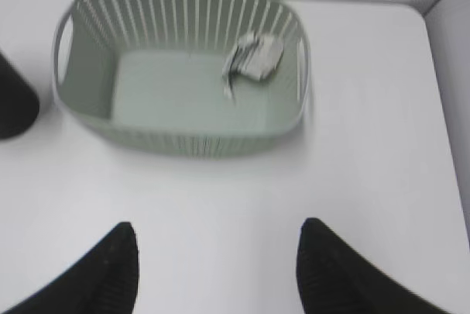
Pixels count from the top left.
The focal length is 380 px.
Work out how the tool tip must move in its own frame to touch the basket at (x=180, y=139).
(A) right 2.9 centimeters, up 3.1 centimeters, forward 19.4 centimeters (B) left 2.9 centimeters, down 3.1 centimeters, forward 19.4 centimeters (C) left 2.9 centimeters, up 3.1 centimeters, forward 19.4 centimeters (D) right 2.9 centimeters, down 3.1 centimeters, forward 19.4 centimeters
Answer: (B) left 2.9 centimeters, down 3.1 centimeters, forward 19.4 centimeters
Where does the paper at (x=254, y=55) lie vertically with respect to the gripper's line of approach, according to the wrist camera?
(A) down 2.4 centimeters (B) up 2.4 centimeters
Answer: (B) up 2.4 centimeters
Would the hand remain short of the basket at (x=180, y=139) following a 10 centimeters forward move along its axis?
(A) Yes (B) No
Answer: (A) Yes
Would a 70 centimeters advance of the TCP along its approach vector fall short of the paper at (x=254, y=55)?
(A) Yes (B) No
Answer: (B) No
